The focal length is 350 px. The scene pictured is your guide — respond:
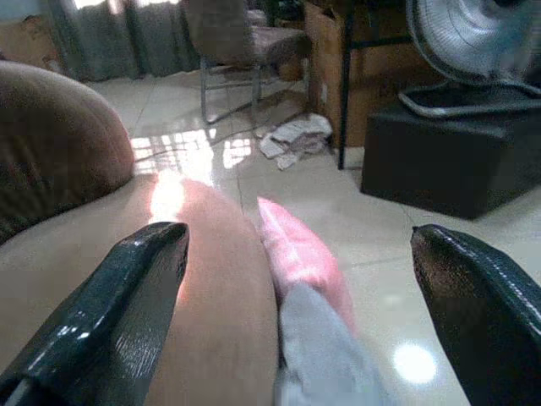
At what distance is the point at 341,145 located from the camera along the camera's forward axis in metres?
1.348

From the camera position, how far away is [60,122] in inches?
25.44

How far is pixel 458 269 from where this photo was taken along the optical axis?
0.081m

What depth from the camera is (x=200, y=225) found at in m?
0.596

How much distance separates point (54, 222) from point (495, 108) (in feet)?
3.759

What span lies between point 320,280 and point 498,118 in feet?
2.605

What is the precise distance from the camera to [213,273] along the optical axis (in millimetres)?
507

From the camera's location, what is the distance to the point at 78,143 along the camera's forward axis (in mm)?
674

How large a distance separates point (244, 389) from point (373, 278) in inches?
25.22

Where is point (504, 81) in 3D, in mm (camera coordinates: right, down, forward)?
(765, -412, 1144)

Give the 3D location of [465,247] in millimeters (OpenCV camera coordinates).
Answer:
(45, 9, 81)

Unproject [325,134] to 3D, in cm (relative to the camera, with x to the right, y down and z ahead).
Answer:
(22.8, -30.3, 148.3)

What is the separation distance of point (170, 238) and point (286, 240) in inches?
21.65

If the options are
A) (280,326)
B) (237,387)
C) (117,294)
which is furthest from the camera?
(280,326)

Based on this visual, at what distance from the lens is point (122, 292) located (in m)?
0.065

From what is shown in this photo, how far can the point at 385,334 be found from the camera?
83.3 centimetres

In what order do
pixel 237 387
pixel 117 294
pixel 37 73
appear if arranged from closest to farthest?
pixel 117 294 → pixel 237 387 → pixel 37 73

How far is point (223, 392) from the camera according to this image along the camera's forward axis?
38.6 centimetres

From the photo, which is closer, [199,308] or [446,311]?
[446,311]

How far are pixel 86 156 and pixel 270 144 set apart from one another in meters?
0.968

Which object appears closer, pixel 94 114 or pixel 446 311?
pixel 446 311

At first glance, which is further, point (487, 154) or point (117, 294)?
point (487, 154)

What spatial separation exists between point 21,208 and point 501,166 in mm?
1178
